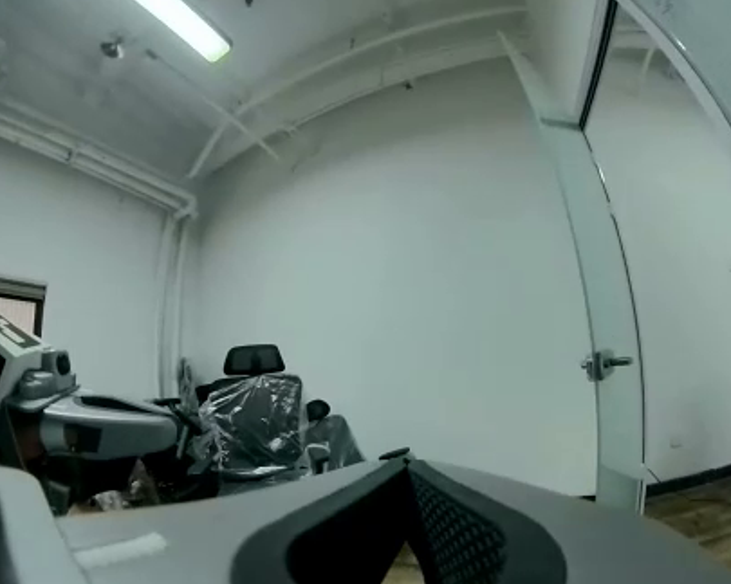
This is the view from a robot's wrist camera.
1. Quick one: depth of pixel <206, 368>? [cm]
238.1 centimeters from the camera.
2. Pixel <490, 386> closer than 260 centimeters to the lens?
yep
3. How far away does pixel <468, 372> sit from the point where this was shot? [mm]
The camera is 1380 millimeters from pixel <468, 372>.
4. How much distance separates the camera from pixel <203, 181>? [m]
It's 3.002 meters away.
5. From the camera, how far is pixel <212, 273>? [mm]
Looks like 2628 millimeters.
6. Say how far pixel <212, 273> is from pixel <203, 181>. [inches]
Roughly 48.5 inches in a straight line.
